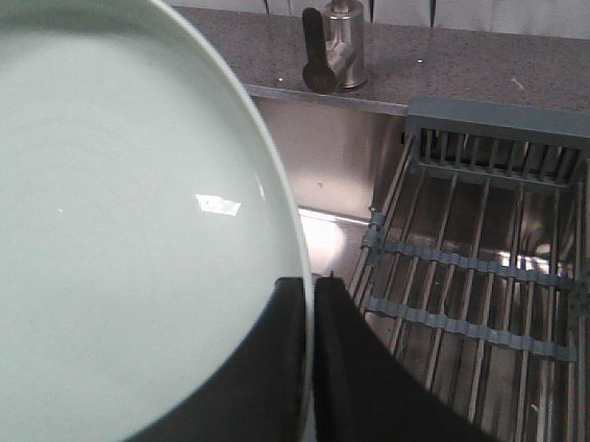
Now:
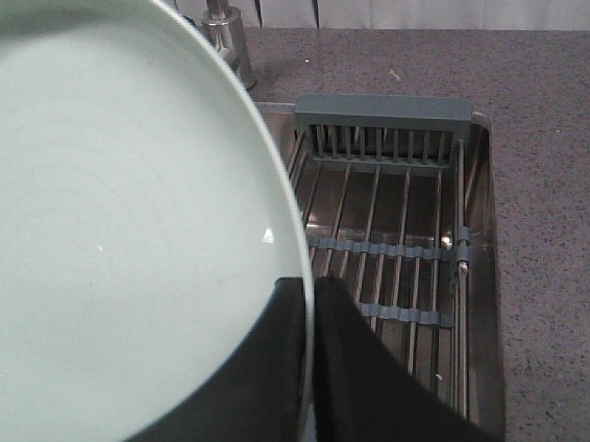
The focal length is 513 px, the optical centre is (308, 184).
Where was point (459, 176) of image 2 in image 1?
[586, 199]
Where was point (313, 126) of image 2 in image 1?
[423, 130]
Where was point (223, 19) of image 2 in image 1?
[345, 13]
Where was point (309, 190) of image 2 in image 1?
[412, 196]
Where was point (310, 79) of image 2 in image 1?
[423, 81]
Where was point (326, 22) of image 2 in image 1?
[442, 22]
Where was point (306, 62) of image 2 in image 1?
[420, 62]
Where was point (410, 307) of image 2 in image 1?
[522, 333]
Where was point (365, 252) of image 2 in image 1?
[473, 269]
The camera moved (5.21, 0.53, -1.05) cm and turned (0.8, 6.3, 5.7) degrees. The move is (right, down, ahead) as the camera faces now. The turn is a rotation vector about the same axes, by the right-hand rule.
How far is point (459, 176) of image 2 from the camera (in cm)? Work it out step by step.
Same point in image 1: (586, 199)
Lens distortion: small
Without the rotation = (586, 199) rotated by (-0.8, -6.3, -5.7) degrees = (517, 182)
Shift in x = 517 − 459 = 58 px
Pixels from centre = 517 − 308 = 209 px
Depth = (focal length × move right − pixels from centre × move ahead) ÷ shift = (513 × 5.21 − 209 × (-1.05)) ÷ 58 = (2672.73 − (-219.45)) ÷ 58 = 2892.18 ÷ 58 = 49.9 cm
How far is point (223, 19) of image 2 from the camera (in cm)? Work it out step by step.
Same point in image 1: (345, 13)
Lens distortion: small
Without the rotation = (345, 13) rotated by (-0.8, -6.3, -5.7) degrees = (272, 21)
Shift in x = 272 − 223 = 49 px
Pixels from centre = 272 − 308 = -36 px
Depth = (focal length × move right − pixels from centre × move ahead) ÷ shift = (513 × 5.21 − (-36) × (-1.05)) ÷ 49 = (2672.73 − 37.8) ÷ 49 = 2634.93 ÷ 49 = 53.8 cm
